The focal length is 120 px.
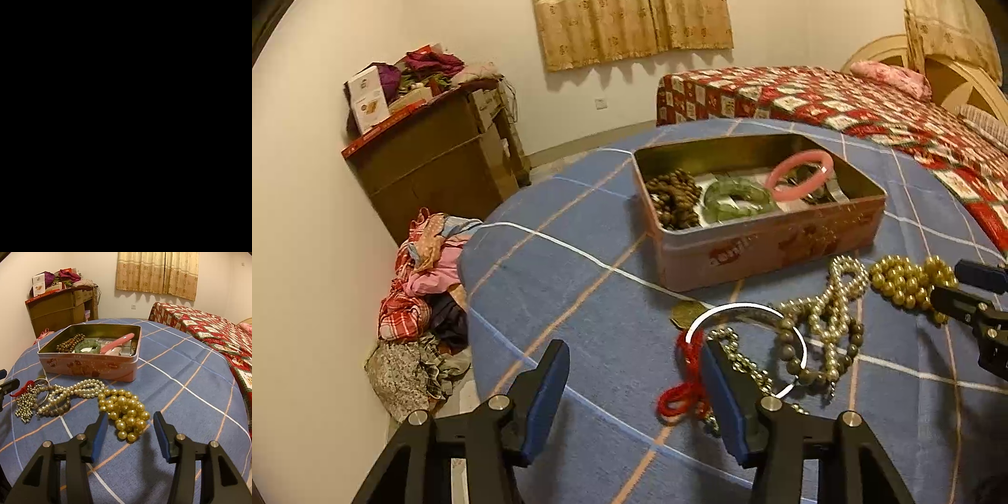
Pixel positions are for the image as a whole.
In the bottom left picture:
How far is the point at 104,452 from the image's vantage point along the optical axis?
114 mm

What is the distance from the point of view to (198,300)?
1.738m

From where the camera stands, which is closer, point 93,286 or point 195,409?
point 195,409

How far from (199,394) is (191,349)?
15.7 centimetres

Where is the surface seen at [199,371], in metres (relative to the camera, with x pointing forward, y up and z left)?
(0.218, 0.015, -0.157)

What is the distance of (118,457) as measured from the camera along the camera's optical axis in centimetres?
11.0

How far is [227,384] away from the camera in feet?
0.598

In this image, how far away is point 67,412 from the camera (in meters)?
0.153

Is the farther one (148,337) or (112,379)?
(148,337)

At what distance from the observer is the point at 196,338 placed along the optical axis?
1.521ft

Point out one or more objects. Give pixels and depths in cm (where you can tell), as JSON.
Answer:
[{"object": "pink bangle", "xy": [118, 343]}, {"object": "pink tin", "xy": [92, 366], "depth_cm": 18.8}, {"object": "green bangle", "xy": [88, 347]}]

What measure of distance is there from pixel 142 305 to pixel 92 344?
2.186m

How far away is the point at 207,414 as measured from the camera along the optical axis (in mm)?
144

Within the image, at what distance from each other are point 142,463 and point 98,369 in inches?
5.93

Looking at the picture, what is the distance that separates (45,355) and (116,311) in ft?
7.405

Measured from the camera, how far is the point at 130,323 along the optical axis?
1.323 feet

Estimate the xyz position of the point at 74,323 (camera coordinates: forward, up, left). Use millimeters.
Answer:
(1065, 577, 532)

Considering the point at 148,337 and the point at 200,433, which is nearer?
the point at 200,433
